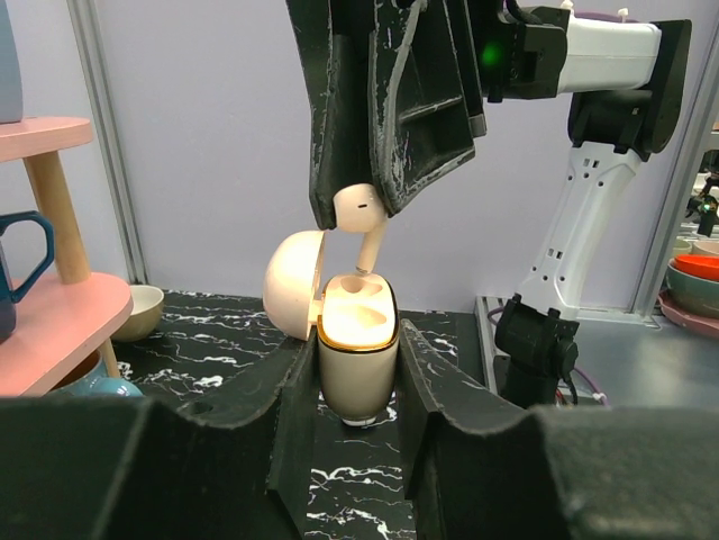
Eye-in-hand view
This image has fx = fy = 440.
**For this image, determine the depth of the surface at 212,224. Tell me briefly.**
Roughly 35.0 inches.

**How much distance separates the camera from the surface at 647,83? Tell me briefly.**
The depth is 16.6 inches.

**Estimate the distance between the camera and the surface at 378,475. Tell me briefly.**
18.8 inches or so.

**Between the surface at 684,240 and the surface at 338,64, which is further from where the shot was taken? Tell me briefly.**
I think the surface at 684,240.

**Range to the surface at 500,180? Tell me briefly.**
Looks like 30.7 inches.

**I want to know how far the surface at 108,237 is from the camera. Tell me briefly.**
About 35.0 inches.

